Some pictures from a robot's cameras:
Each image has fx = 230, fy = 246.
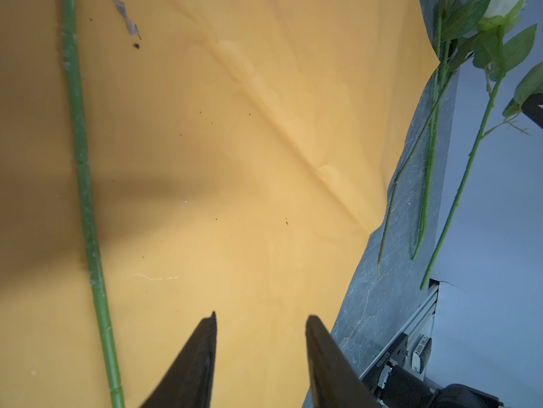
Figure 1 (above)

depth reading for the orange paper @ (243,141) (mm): 158
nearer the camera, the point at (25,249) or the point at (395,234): point at (25,249)
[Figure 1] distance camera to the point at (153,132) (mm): 119
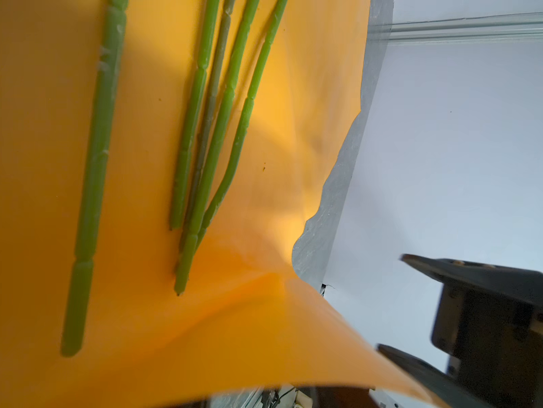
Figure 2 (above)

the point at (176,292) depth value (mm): 126
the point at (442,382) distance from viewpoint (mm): 153
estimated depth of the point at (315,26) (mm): 198
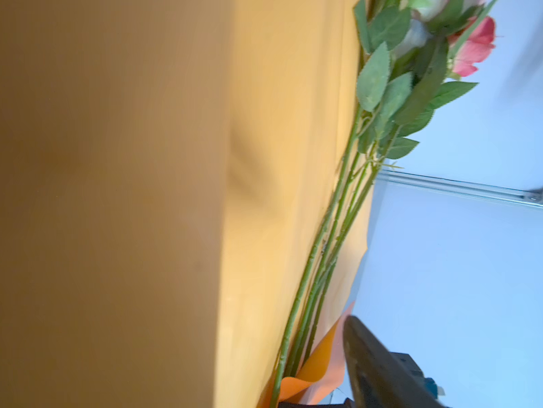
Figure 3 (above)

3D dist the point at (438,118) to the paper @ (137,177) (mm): 642
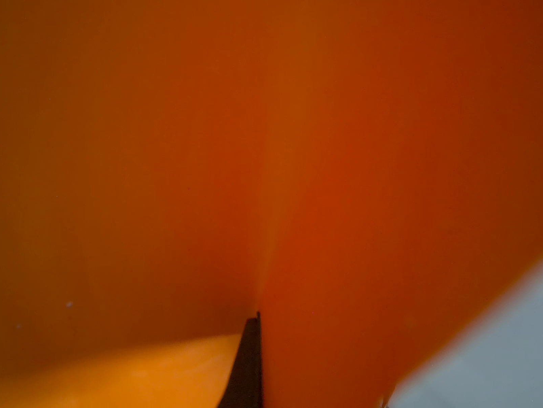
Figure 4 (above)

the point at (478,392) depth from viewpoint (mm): 562
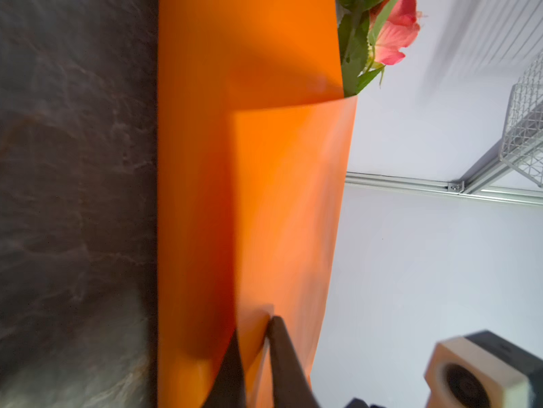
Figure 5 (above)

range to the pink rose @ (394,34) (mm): 188
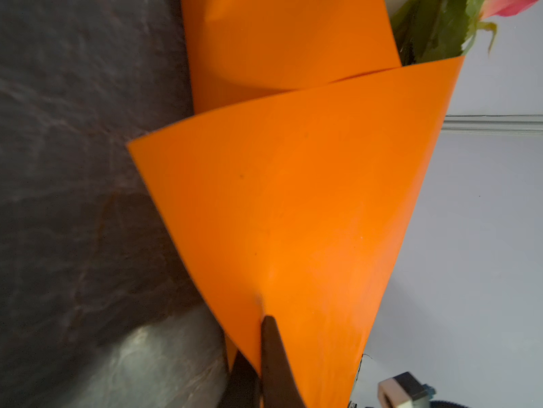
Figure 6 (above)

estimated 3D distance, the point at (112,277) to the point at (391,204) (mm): 157
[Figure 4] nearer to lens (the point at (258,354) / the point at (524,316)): point at (258,354)
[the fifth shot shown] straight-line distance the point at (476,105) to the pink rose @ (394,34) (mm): 394
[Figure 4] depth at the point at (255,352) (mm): 73
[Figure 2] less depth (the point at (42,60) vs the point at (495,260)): point at (42,60)
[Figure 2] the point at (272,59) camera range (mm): 153
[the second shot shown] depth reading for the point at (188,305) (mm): 137
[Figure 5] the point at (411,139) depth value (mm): 597
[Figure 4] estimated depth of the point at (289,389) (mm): 63
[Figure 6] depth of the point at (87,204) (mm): 57
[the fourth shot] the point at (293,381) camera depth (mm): 70
